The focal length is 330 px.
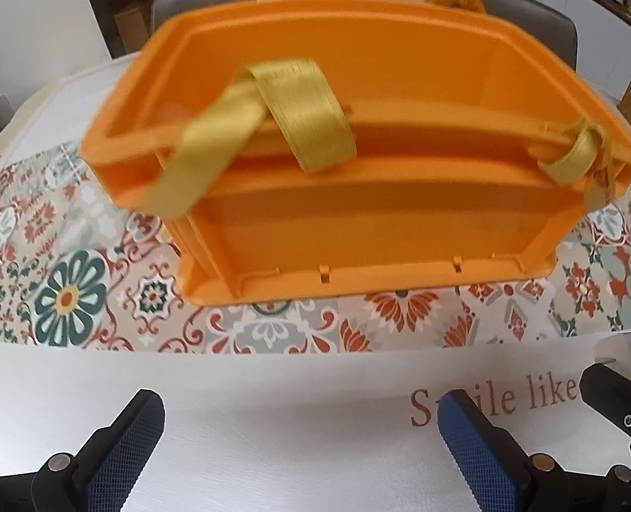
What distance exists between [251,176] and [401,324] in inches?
5.73

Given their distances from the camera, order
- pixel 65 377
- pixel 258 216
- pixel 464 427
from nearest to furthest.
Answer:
pixel 464 427, pixel 258 216, pixel 65 377

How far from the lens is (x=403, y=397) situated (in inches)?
7.52

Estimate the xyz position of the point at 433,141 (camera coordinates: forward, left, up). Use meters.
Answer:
(0.122, -0.046, 0.046)

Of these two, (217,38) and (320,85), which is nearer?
(320,85)

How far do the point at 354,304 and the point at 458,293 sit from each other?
0.08 metres

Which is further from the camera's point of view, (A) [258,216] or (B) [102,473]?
(A) [258,216]

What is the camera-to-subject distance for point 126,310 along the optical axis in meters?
0.22

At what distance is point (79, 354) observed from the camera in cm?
20.3

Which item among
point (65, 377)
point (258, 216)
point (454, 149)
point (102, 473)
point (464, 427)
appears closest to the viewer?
point (102, 473)

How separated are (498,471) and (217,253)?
15.8cm

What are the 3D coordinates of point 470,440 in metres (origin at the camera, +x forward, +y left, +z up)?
(0.079, -0.047, -0.053)

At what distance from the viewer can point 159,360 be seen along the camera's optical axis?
203mm

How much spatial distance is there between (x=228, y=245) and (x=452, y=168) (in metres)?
0.12

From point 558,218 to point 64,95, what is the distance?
0.76 metres

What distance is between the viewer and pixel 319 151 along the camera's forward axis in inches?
4.22

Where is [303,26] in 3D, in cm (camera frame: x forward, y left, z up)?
(21.4, 0.7, 17.9)

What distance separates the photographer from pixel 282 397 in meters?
0.19

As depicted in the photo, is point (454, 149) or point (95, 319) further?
point (95, 319)

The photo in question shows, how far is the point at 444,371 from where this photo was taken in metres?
0.20

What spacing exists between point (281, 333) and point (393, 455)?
0.11 metres

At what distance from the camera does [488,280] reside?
0.718 ft

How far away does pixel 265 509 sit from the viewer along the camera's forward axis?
0.15 m
